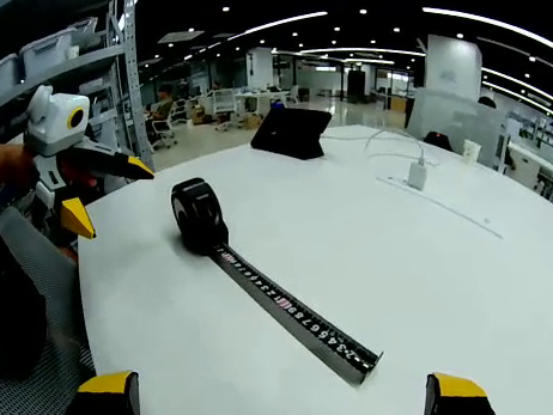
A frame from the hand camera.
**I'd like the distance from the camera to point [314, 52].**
5.468 m

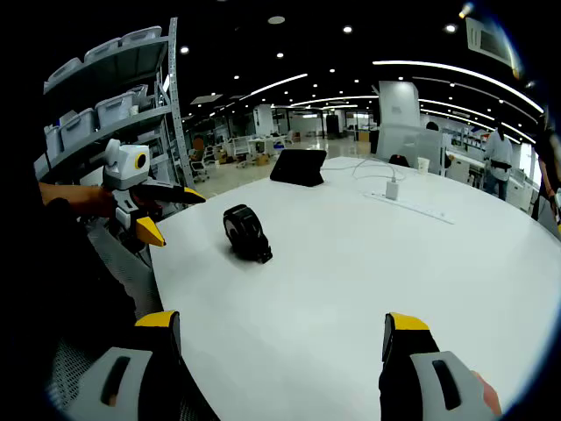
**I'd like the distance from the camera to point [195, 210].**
0.583 m

